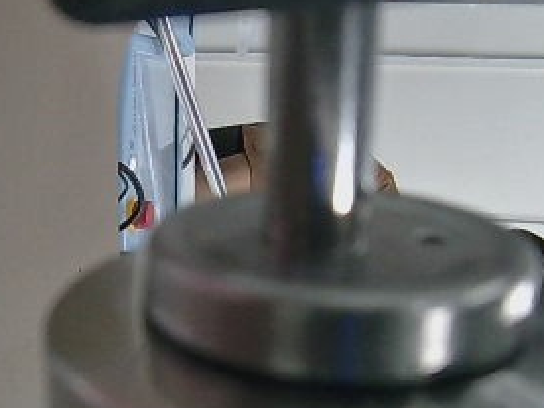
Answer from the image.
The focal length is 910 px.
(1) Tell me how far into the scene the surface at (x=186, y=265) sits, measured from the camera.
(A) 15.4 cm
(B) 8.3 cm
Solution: A
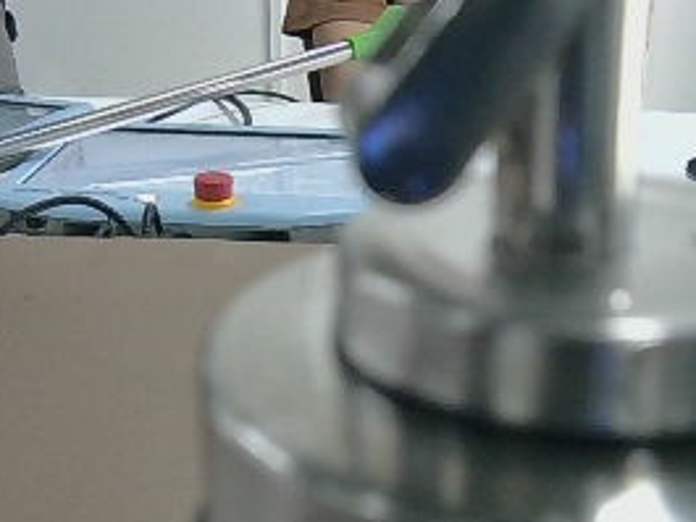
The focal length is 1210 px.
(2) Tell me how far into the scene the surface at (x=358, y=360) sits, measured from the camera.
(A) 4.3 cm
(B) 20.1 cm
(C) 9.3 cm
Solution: B
